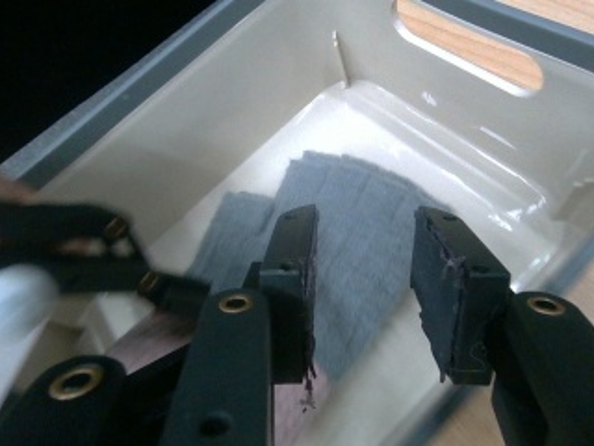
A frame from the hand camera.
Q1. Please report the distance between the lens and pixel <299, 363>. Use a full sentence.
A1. From the lens, pixel <299, 363> is about 7 cm away.

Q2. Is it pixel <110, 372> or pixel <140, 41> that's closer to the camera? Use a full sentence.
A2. Between pixel <140, 41> and pixel <110, 372>, the nearer to the camera turns out to be pixel <110, 372>.

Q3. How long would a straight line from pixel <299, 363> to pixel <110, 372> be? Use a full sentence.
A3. The 3D distance between pixel <299, 363> and pixel <110, 372> comes to 3 cm.

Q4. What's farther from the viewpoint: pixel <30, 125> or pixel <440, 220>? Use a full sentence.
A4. Of pixel <30, 125> and pixel <440, 220>, the more remote from the camera is pixel <30, 125>.

